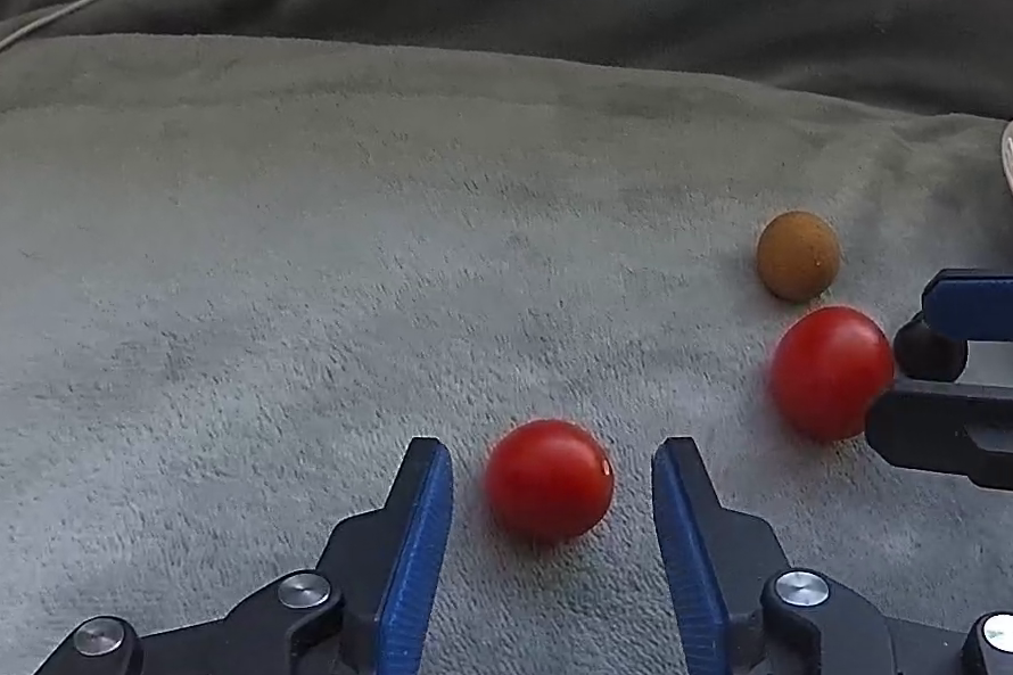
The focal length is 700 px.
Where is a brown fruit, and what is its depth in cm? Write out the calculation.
Position in the image: (797, 247)
Opposite edges: (798, 211), (798, 302)
Size in pixels = 302 - 211 = 91 px
Actual size ≈ 2.6 cm
Distance = focal length · actual size / size in pixels = 700 · 2.6 / 91 = 20.0 cm
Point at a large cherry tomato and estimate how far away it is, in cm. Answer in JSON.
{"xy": [836, 361], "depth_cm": 15.4}
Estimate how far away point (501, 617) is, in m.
0.12
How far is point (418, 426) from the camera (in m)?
0.15
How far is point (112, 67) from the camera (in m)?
0.20
